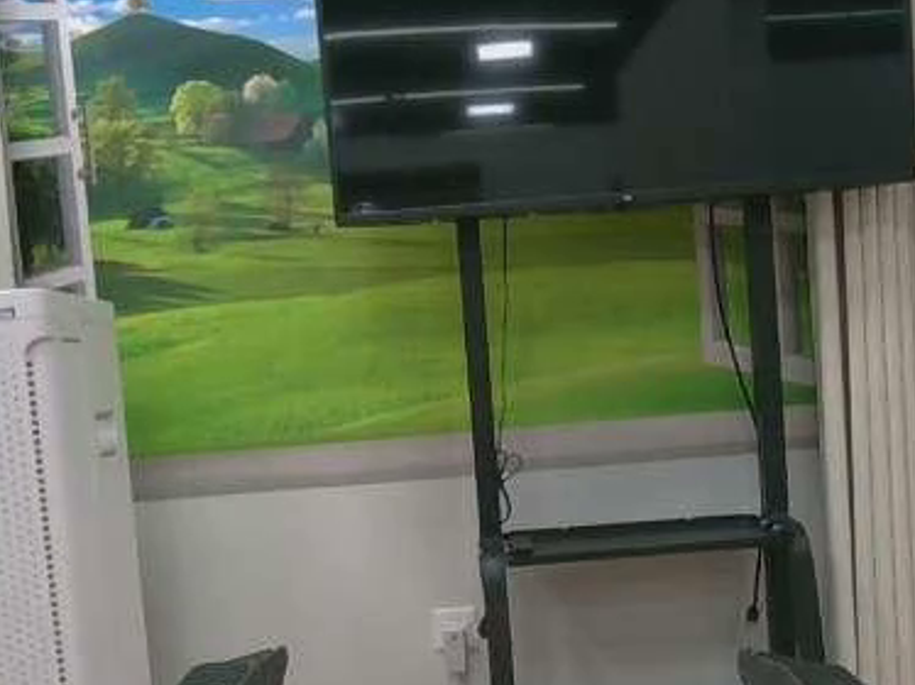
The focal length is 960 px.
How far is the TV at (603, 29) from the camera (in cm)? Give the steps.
Actual span ≈ 95.9 cm
Edges: (322, 48), (908, 9)
Apparent span = sqrt((908 - 322)^2 + (48 - 9)^2) = 587 px
Distance = focal length * actual span / apparent span = 960 * 95.9 / 587 = 156.8 cm
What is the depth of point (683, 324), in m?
1.835
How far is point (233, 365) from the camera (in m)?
1.880
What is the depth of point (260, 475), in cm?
189.7
